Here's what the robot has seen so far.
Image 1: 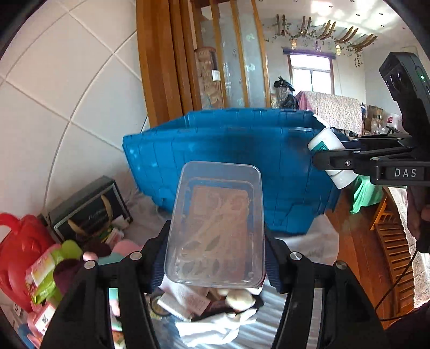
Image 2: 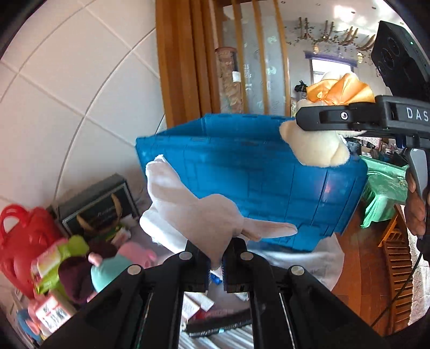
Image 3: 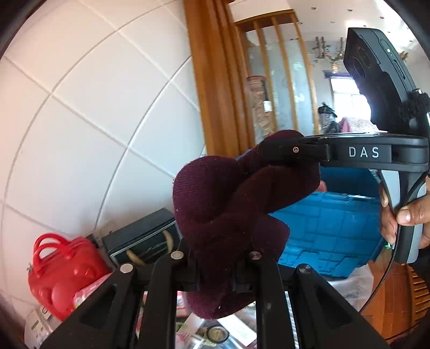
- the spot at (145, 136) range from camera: 675 mm
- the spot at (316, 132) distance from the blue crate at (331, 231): 1332 mm
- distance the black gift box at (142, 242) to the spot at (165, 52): 899 mm
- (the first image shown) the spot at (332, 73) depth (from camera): 2671 mm
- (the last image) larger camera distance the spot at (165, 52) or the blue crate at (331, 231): the spot at (165, 52)
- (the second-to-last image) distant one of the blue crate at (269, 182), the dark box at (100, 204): the dark box
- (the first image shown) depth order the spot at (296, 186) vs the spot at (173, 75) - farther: the spot at (173, 75)
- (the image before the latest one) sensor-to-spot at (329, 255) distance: 357 mm
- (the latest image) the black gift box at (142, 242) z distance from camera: 459 mm
